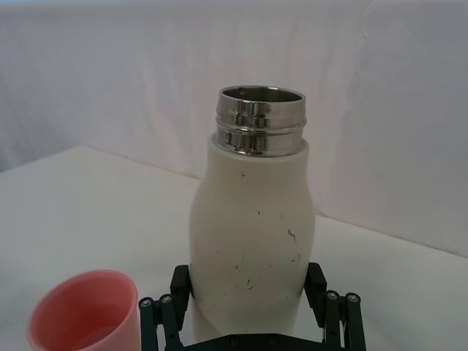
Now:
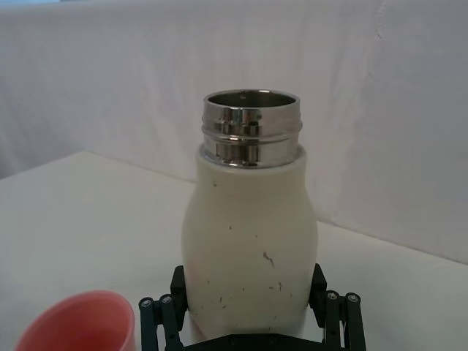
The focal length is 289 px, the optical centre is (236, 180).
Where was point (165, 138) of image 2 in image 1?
[162, 133]
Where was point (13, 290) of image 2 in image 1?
[18, 275]
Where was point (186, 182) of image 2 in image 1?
[183, 176]
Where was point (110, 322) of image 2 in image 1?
[113, 300]
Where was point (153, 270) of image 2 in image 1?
[152, 258]
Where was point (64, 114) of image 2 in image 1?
[63, 109]
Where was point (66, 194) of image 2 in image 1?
[66, 186]
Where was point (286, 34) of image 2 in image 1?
[278, 34]
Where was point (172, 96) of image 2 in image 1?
[169, 92]
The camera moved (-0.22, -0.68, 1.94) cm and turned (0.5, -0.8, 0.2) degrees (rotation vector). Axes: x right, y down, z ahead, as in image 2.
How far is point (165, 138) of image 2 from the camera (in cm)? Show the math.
Match in image 1: (162, 133)
Lens distortion: small
Without the rotation = (162, 133) rotated by (-0.5, 0.8, -0.2) degrees = (166, 136)
Disparity in y = 136 - 138 = -2 px, too small to triangulate
Depth by eye: about 52.6 cm
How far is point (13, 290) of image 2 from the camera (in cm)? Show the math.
Match in image 1: (18, 275)
Lens distortion: small
Without the rotation = (18, 275) rotated by (-0.5, 0.8, -0.2) degrees = (24, 278)
Disparity in y = 278 - 290 = -12 px
Pixels from centre = 278 - 180 = 98 px
Depth = (focal length * move down - pixels from centre * move ahead) / disparity = (289 * (-0.68) - 98 * 1.94) / (-12) = (-196.52 - 190.12) / (-12) = -386.64 / (-12) = 32.2 cm
